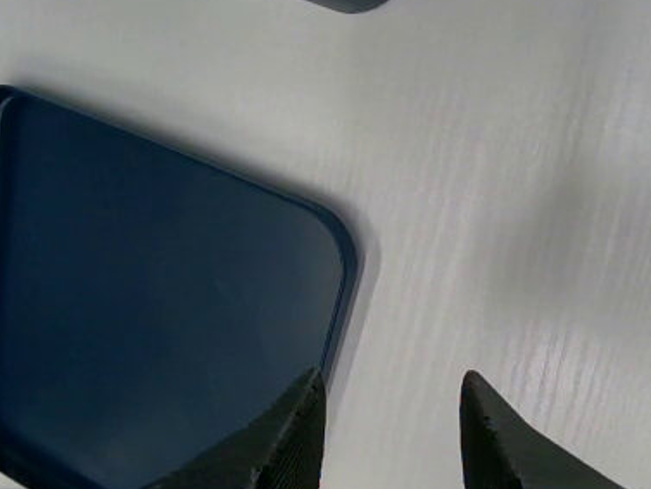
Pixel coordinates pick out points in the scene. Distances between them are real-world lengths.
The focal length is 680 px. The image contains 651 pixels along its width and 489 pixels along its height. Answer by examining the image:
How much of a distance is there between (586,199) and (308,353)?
0.383ft

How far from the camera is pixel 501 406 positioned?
0.114 m

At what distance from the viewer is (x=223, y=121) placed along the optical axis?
261 millimetres

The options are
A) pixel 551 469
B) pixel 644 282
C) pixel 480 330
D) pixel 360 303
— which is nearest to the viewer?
pixel 551 469

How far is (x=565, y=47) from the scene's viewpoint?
19.9 cm

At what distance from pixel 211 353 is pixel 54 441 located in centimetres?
11.4

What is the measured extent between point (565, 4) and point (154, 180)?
166mm

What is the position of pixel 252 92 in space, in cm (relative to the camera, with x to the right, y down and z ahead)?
(-2.5, -5.4, 25.3)

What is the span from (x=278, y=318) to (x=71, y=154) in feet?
0.377

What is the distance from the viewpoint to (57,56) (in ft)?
0.964

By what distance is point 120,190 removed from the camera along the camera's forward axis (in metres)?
0.289

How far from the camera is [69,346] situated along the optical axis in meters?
0.319

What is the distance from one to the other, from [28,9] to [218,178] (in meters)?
0.111

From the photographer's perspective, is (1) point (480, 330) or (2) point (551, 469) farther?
(1) point (480, 330)

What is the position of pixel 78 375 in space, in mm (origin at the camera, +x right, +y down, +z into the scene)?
(-113, 61, 320)

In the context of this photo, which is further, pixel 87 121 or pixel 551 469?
pixel 87 121

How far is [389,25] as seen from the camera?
0.225 metres

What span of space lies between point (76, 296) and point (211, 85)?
0.117 m

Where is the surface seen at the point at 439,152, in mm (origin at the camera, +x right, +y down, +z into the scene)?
(38, -30, 223)

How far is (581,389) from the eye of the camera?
0.211 meters

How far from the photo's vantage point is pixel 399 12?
0.730 ft

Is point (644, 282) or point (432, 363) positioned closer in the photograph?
point (644, 282)

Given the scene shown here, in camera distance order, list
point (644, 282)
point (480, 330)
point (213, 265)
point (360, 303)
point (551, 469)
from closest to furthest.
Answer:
point (551, 469) → point (644, 282) → point (480, 330) → point (360, 303) → point (213, 265)
